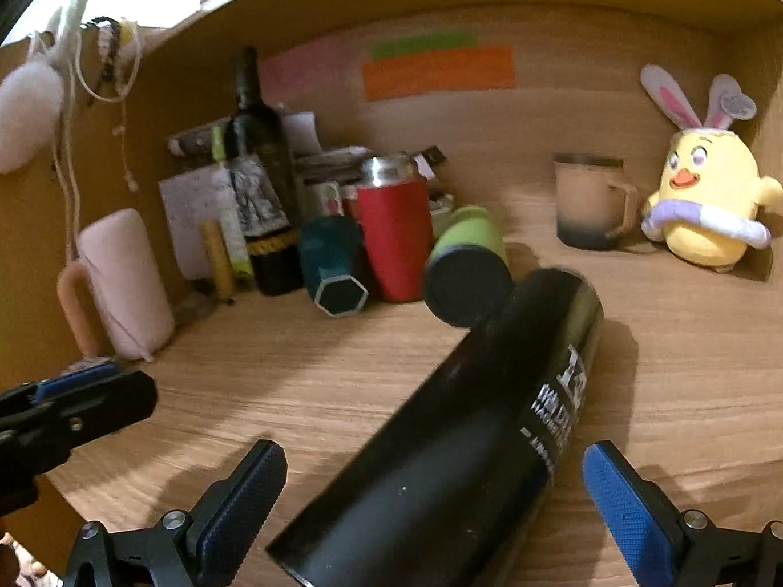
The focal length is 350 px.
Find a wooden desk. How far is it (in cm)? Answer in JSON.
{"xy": [697, 366], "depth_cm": 19.2}
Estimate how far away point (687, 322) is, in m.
0.24
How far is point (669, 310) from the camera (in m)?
0.26
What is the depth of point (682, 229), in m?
0.31
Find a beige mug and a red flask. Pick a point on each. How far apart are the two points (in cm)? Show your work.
Beige mug: at (594, 206), depth ≈ 35.6 cm
Red flask: at (395, 229), depth ≈ 27.8 cm
Gap in the image plane ≈ 22.9 cm
Depth gap = 35.6 - 27.8 = 7.8 cm
Straight-line distance = √(gap in the image plane² + depth gap²) = √(22.9² + 7.8²) = 24.2 cm
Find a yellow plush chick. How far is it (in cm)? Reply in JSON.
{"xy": [709, 195], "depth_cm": 26.6}
